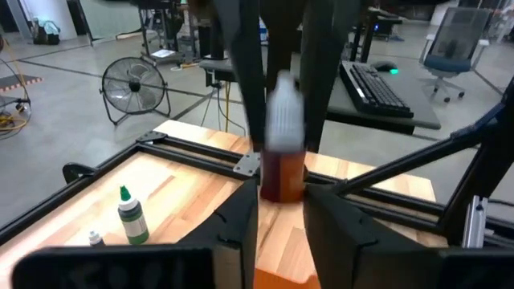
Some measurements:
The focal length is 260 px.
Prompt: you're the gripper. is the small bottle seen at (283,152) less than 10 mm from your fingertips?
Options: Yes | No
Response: No

